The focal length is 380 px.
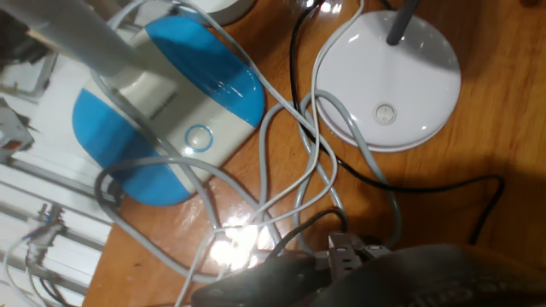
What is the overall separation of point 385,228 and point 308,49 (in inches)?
7.91

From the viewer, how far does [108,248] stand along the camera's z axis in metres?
0.385

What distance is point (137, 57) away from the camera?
36.7 cm

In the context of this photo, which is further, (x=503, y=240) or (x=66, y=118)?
(x=66, y=118)

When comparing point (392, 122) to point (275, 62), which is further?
point (275, 62)

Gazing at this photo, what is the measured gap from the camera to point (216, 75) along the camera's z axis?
14.89 inches

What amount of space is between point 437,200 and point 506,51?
17.2 centimetres

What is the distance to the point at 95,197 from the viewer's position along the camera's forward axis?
0.397 m

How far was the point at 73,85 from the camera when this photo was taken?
1.358 feet

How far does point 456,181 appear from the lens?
1.248 ft

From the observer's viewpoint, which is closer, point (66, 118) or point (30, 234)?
point (30, 234)

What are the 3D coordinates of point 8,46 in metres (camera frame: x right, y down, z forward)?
(-0.287, -0.116, 0.410)

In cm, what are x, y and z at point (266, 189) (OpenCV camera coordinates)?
(-1.1, 3.3, 37.1)

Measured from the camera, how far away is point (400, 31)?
352mm

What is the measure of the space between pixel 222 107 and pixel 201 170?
64mm

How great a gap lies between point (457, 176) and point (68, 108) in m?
0.406

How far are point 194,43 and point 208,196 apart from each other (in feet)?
0.508

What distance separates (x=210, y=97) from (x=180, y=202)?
0.349 ft

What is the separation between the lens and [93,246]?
38.9 centimetres

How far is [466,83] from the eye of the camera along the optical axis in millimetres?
396

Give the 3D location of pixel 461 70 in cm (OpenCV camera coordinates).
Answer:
(18.8, -8.7, 39.8)
